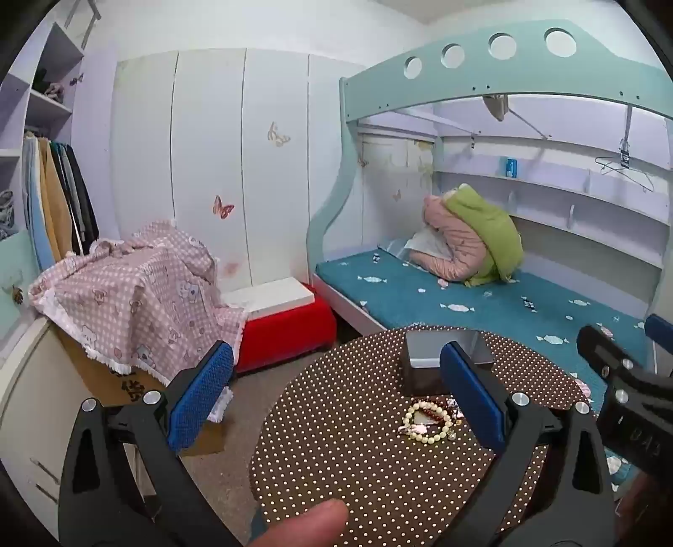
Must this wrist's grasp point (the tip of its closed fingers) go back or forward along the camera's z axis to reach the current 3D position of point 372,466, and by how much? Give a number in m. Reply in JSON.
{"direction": "forward", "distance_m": 0.128}

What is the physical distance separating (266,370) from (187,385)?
1413 millimetres

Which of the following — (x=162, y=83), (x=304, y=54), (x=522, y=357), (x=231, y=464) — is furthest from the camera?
(x=304, y=54)

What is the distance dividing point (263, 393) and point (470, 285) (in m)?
1.259

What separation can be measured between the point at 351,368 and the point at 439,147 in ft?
6.576

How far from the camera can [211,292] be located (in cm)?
112.8

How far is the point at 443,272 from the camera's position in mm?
1399

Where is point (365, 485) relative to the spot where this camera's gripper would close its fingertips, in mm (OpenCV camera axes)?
(36, 225, 101)

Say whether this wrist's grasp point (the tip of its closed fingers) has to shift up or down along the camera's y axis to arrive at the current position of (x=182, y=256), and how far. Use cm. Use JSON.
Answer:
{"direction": "up", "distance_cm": 9.6}

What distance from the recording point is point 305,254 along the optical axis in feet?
5.317

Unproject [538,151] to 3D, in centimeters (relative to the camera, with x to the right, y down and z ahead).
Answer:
(131.4, -78.0, 116.0)

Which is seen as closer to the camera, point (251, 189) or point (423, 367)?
point (423, 367)

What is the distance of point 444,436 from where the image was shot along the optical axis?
280mm

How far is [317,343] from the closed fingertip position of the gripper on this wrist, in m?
1.367

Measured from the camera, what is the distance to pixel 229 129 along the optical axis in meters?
1.148

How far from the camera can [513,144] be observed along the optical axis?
4.265 ft

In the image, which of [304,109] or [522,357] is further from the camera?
[304,109]

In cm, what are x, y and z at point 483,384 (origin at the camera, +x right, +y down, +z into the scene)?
(5.2, 4.0, 7.4)

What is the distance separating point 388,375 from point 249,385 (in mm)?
1067

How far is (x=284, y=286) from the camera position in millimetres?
1480

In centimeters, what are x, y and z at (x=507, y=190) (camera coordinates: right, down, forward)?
(116.3, -54.7, 141.1)

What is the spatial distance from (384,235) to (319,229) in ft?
1.783

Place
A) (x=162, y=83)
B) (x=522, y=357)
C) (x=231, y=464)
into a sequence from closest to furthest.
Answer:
(x=522, y=357) → (x=231, y=464) → (x=162, y=83)

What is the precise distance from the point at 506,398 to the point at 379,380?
0.376 meters

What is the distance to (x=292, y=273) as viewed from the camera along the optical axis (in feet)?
5.302

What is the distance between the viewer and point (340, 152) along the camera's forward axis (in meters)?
1.507

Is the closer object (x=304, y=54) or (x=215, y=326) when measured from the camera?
(x=215, y=326)
